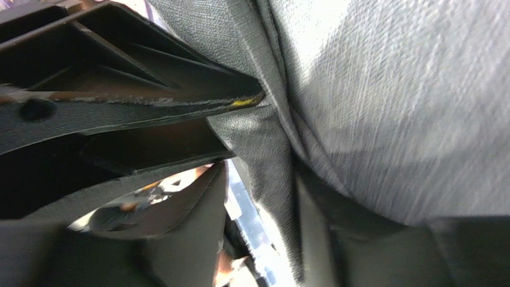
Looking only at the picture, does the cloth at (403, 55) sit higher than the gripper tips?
yep
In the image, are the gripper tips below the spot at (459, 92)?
yep
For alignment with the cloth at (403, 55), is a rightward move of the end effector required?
yep
